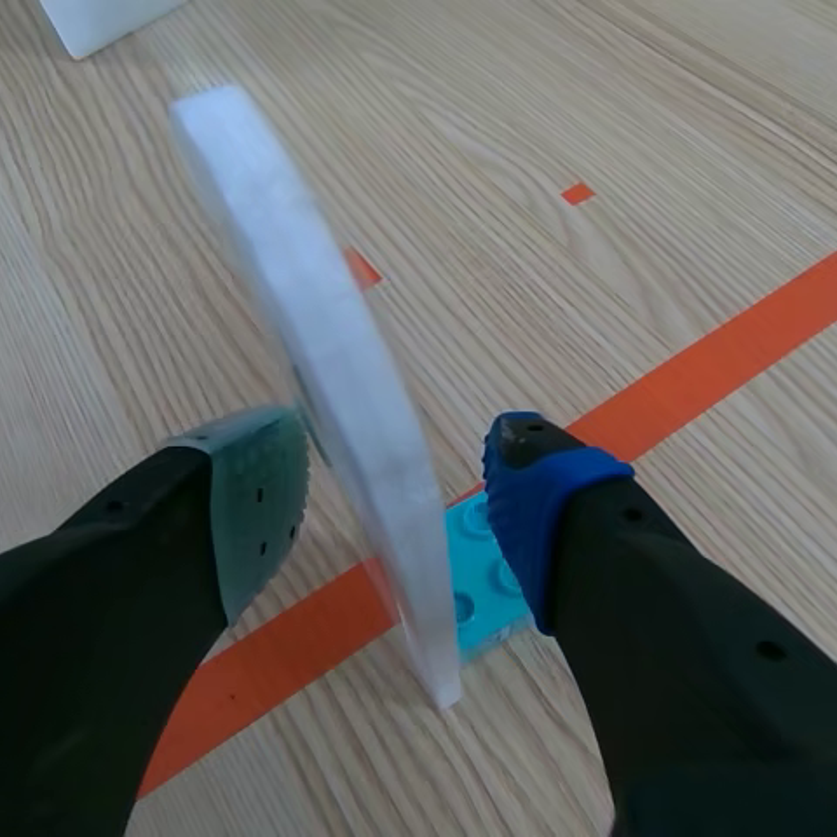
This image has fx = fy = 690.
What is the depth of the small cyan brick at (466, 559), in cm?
17.9
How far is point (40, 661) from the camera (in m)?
0.064
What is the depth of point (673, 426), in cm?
20.0
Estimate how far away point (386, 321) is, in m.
0.226
